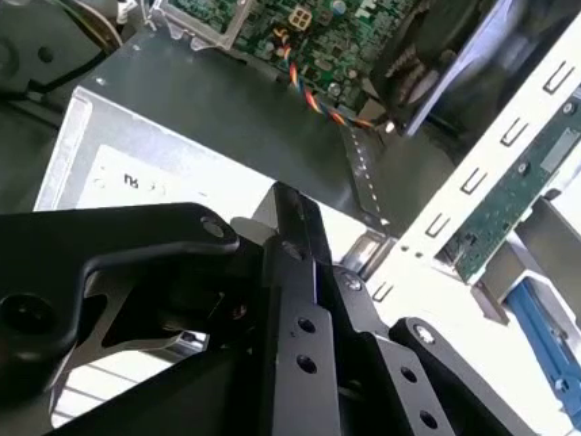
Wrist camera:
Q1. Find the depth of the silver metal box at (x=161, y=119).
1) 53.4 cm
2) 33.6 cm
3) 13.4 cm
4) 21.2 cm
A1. 4) 21.2 cm

